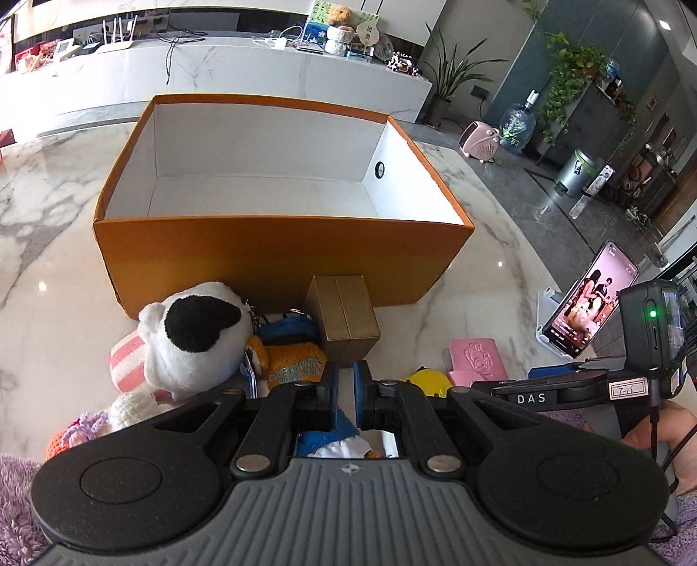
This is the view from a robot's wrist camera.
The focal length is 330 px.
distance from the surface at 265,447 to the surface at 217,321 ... 0.119 metres.
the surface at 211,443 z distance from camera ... 0.066 metres.
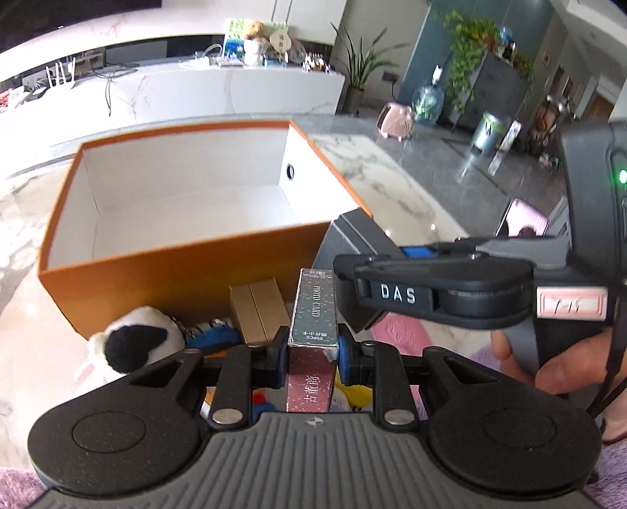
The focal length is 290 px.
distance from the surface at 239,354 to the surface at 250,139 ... 0.347 metres.
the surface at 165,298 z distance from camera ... 0.219 metres.
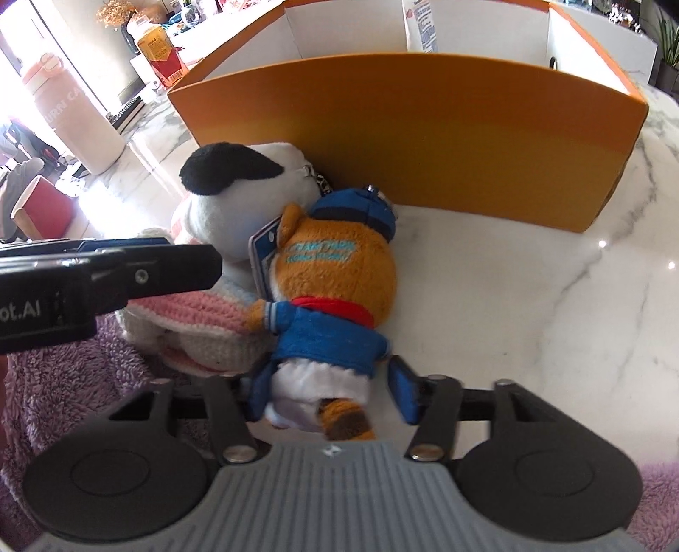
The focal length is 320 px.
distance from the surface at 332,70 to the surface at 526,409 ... 0.167 metres.
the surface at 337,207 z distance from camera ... 0.160 metres.
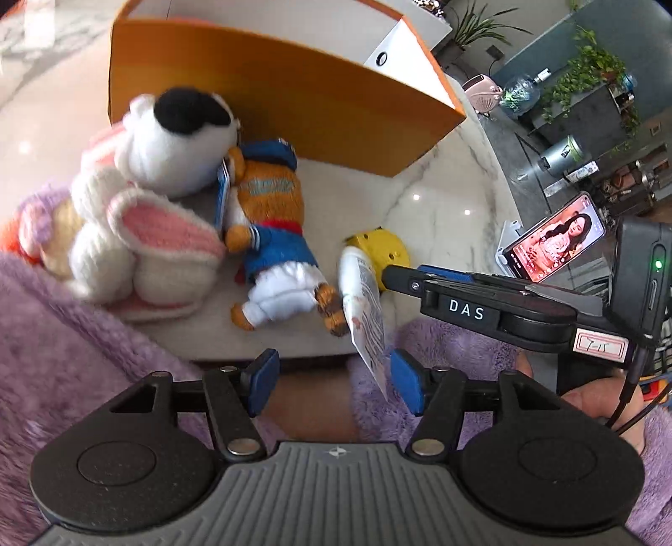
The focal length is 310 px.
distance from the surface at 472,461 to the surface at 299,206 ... 0.165 metres.
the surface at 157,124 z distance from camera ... 0.123 metres.
